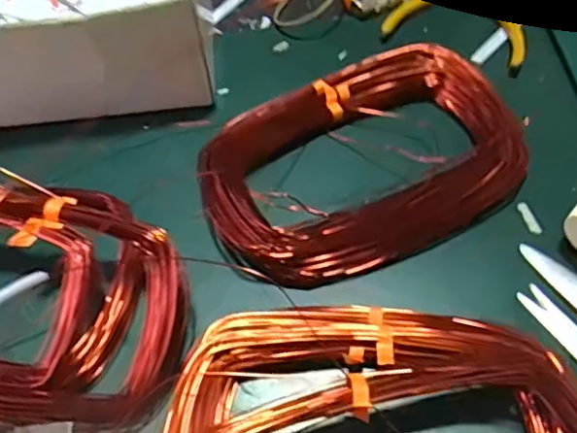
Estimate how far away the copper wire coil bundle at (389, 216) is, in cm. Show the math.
Endpoints: (213, 233), (505, 104)
Real span ≈ 17.8 cm
Span in the image = √((505 − 213)² + (233 − 104)²) = 319 px
Focal length ≈ 610 px
Depth = focal length × real span / span in the image = 610 × 17.8 / 319 = 34.0 cm
